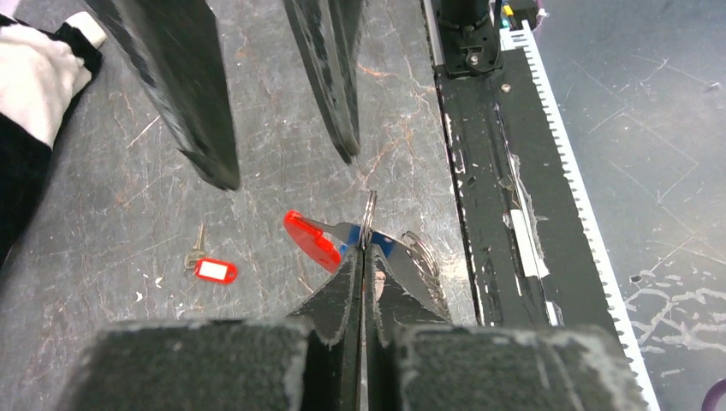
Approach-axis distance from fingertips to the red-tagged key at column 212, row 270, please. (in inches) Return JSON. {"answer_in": 4.7}
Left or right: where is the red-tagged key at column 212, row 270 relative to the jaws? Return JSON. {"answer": "left"}
